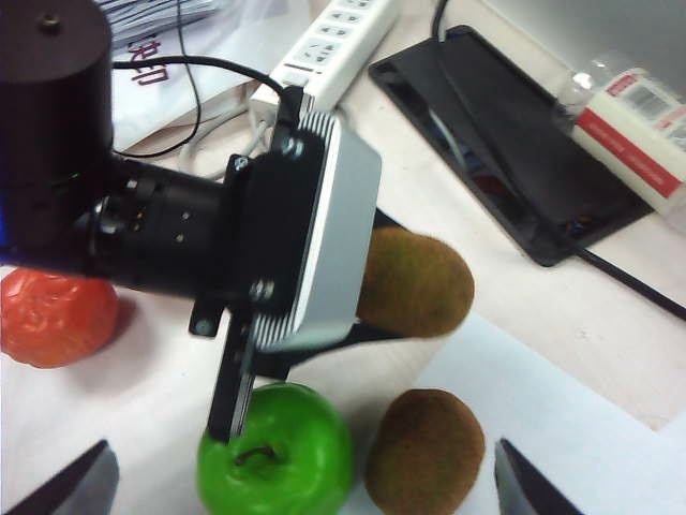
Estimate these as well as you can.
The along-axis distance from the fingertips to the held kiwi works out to 118 mm.
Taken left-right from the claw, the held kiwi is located 36 mm right.
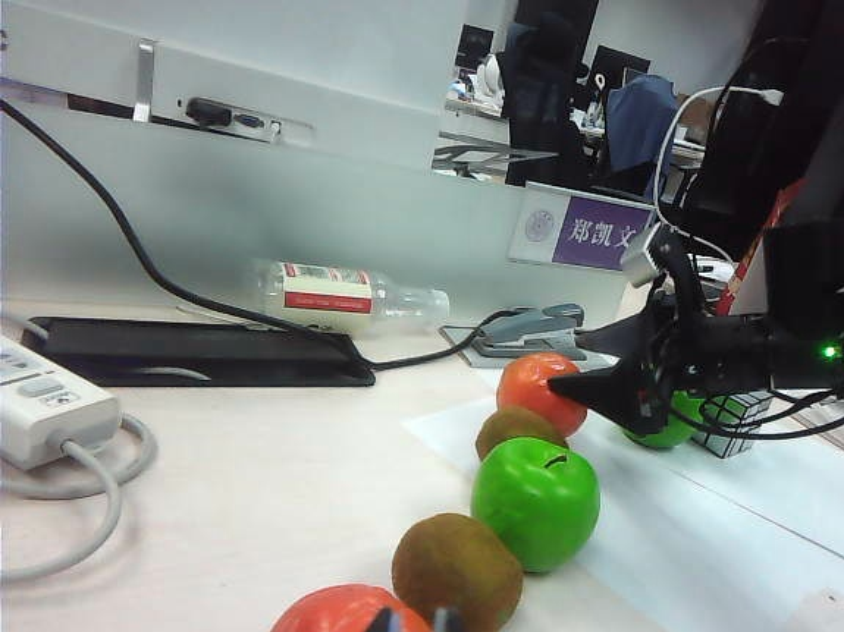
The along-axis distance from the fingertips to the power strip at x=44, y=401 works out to 256 mm.
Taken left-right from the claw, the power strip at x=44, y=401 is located 245 mm left.
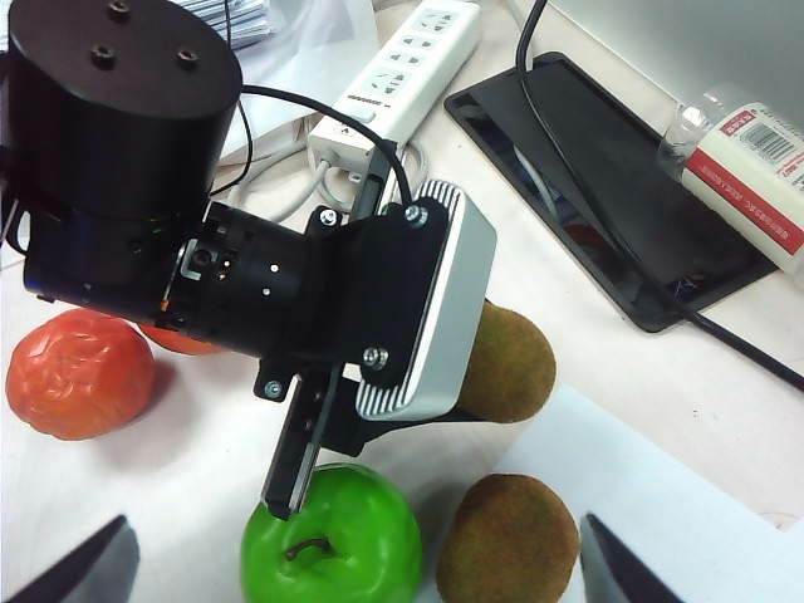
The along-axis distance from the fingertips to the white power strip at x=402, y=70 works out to 418 mm.
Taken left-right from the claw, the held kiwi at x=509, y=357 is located 49 mm right.
